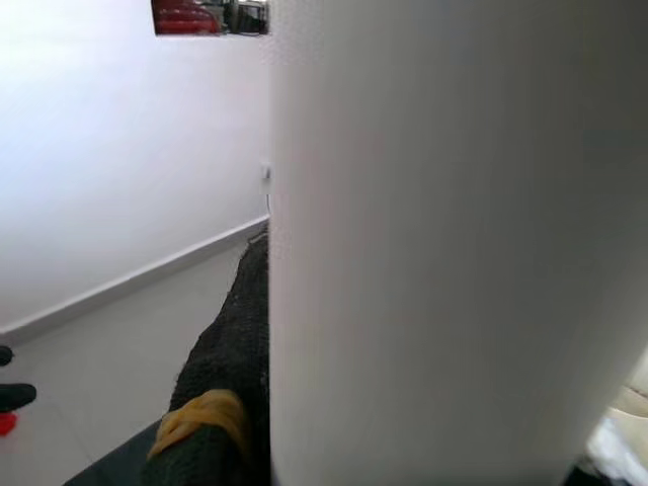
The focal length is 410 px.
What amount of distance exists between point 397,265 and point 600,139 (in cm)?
2.5

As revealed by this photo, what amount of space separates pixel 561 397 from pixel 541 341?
0.012 metres

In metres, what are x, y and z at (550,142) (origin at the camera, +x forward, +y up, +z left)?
(0.042, 0.010, -0.024)

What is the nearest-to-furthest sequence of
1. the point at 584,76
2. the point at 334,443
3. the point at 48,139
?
the point at 584,76 < the point at 334,443 < the point at 48,139

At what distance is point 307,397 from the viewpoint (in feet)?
0.203

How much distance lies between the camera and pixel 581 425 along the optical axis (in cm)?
6.1

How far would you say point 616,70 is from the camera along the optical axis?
0.133ft

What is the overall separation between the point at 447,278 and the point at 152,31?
48.10 inches

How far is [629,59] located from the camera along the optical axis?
4.1cm

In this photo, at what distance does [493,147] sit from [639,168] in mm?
15

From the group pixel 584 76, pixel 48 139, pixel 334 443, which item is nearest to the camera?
pixel 584 76

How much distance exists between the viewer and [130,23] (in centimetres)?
100.2

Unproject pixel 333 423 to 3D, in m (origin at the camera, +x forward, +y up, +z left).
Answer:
(0.061, -0.027, -0.002)

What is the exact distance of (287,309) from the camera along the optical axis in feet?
0.197

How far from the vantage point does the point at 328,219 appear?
2.19 inches

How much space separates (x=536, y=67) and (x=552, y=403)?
44 mm

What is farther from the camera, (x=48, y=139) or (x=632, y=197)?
(x=48, y=139)

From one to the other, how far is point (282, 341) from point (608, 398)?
0.050 meters

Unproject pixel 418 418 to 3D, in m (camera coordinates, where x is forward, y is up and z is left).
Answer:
(0.056, -0.025, -0.013)

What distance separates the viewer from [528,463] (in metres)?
0.060

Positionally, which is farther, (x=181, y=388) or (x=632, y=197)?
(x=181, y=388)

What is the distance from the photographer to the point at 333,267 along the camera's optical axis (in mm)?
54

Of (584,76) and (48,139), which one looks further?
(48,139)
